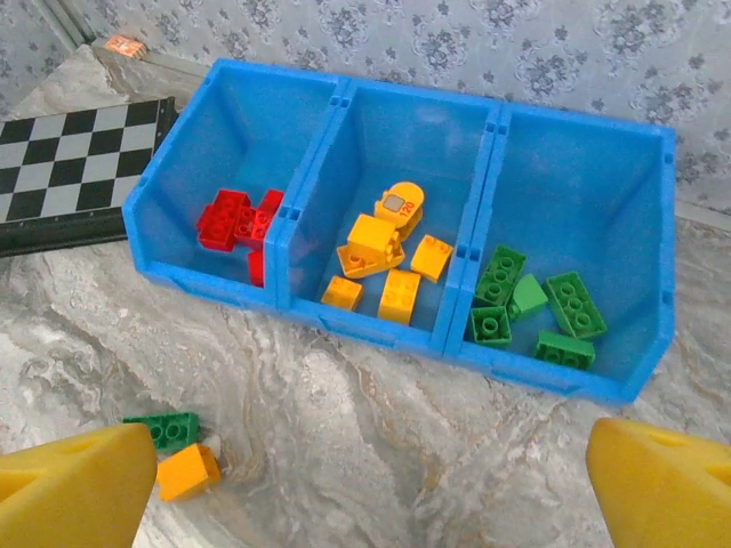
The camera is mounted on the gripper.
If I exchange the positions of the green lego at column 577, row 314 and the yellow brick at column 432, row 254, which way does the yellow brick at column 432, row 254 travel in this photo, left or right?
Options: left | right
right
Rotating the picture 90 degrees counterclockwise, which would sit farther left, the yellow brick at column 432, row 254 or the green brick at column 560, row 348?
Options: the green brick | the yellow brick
the yellow brick
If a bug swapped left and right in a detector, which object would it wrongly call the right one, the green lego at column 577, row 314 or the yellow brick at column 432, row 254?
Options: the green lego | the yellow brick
the yellow brick
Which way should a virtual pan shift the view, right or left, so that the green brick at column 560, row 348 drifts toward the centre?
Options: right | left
right
